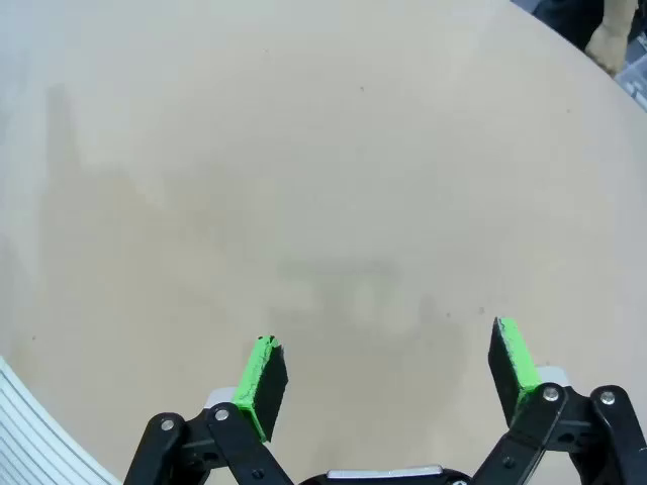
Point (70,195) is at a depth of 11 in.
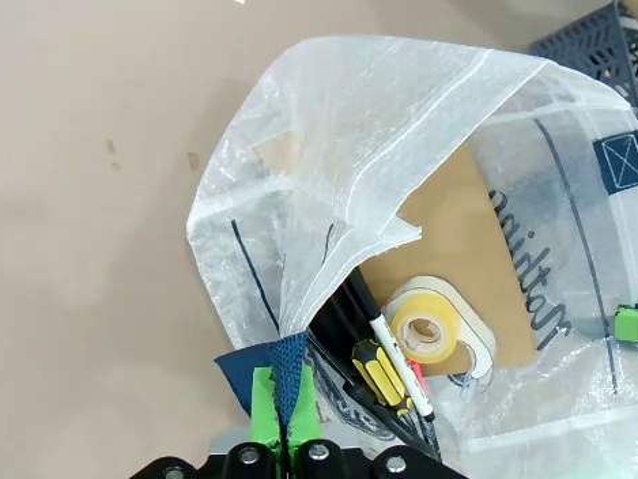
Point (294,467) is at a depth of 4 in.
